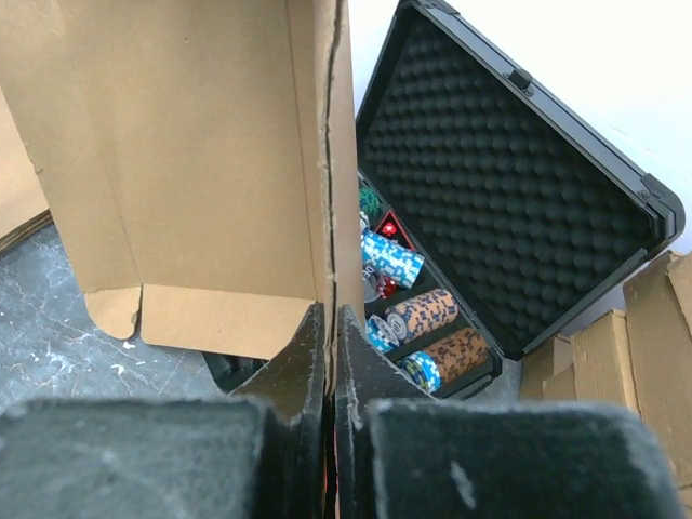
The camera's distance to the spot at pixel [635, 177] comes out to 13.6 inches.
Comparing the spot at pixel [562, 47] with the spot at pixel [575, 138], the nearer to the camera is the spot at pixel [575, 138].
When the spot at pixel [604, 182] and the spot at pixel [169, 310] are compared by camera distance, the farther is the spot at pixel [169, 310].
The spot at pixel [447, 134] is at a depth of 19.1 inches.
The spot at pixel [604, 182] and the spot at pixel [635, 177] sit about 0.8 inches from each other.
